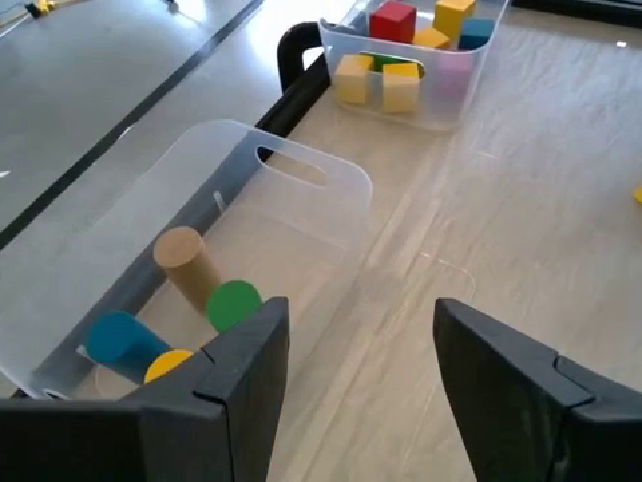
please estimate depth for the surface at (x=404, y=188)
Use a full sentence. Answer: The distance between the lens and the surface at (x=404, y=188) is 354 mm.
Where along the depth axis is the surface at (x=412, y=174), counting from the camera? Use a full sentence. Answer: The distance from the camera to the surface at (x=412, y=174) comes out to 360 mm.
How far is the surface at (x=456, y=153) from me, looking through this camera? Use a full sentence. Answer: The surface at (x=456, y=153) appears at a camera distance of 369 mm.
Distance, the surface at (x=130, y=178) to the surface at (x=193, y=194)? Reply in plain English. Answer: Straight-line distance, the surface at (x=130, y=178) to the surface at (x=193, y=194): 1414 mm.
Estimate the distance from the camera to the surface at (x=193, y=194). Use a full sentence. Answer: The depth of the surface at (x=193, y=194) is 328 mm.
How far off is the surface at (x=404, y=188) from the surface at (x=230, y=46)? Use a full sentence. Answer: The distance of the surface at (x=230, y=46) from the surface at (x=404, y=188) is about 1944 mm.
